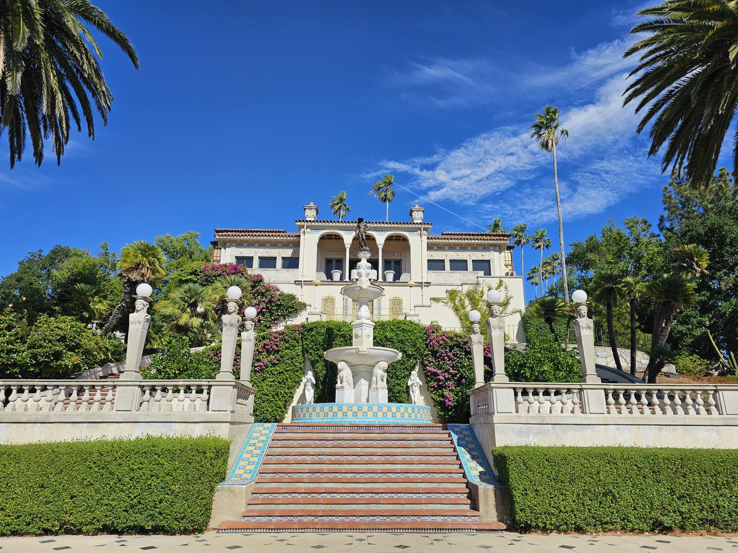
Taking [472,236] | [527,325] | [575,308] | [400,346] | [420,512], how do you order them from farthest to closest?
[472,236]
[527,325]
[400,346]
[575,308]
[420,512]

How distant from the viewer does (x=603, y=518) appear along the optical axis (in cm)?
966

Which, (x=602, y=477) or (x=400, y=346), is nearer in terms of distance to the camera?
(x=602, y=477)

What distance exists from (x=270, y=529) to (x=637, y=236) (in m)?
42.5

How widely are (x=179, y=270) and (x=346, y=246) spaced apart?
45.9ft

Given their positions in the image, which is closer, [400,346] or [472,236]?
[400,346]

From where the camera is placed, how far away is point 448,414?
20.5 meters

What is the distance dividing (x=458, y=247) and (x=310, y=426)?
31.8m

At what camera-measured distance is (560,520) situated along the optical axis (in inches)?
380

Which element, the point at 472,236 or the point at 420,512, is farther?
the point at 472,236

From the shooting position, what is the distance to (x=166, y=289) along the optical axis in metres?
35.1

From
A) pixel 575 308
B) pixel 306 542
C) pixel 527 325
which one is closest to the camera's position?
pixel 306 542

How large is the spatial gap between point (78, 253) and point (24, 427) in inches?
1360

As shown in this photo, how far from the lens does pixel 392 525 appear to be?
9.58 meters

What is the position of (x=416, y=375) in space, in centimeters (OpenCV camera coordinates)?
(203, 421, 1950)

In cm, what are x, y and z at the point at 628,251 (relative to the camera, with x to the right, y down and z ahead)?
(2323, -223, 4091)

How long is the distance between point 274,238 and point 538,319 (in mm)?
23735

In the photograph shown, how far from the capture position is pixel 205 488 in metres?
9.75

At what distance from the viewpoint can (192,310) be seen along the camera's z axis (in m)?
25.5

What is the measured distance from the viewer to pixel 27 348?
1599 cm

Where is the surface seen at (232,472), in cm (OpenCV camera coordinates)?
(-331, 478, 1112)

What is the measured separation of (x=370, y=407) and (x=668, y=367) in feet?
78.6

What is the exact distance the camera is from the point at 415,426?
45.3 ft
